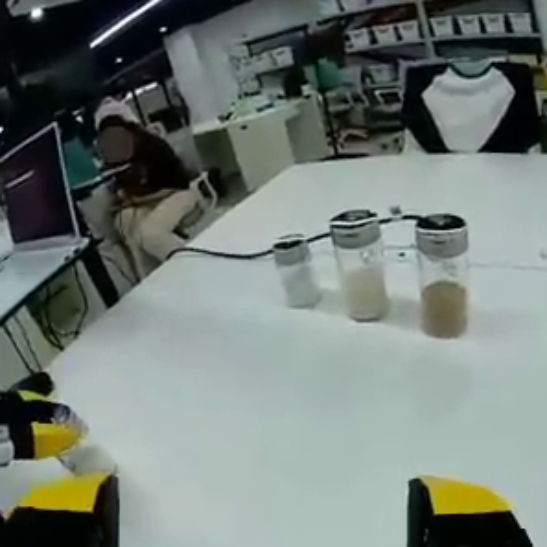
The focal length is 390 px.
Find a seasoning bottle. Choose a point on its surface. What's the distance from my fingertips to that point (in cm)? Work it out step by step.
Where the fingertips would meet: at (294, 464), depth ≈ 12.8 cm
Seasoning bottle: at (354, 229), depth ≈ 39.7 cm
Forward = object depth - fingertip depth = 39.7 - 12.8 = 26.9 cm
Right of the fingertips ≈ 8.6 cm
Down from the fingertips ≈ -13.6 cm
Distance = √(forward² + right² + down²) = √(26.9² + 8.6² + (-13.6)²) = 31.3 cm
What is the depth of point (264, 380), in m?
0.421
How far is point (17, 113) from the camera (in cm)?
145.7
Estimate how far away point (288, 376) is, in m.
0.415
